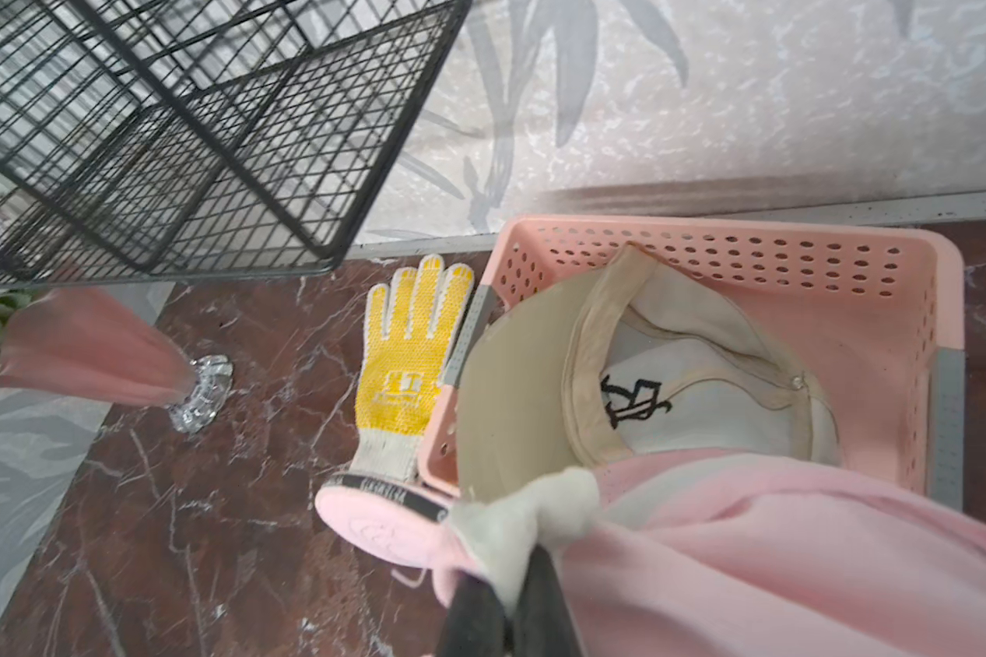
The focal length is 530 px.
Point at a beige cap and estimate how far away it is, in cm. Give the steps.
Position in the image: (626, 365)
Opposite edges: (459, 383), (787, 348)
Size in the image = sqrt((787 - 459)^2 + (383 - 348)^2) = 330 px
Real size: about 22.4 cm
Distance from the camera = focal length * real size / size in the image = 530 * 22.4 / 330 = 36.0 cm
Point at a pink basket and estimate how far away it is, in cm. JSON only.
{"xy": [855, 293], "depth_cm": 35.5}
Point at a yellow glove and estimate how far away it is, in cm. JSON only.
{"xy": [414, 310], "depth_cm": 53.8}
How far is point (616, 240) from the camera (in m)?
0.412
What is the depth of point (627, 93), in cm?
39.5
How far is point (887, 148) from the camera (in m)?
0.380
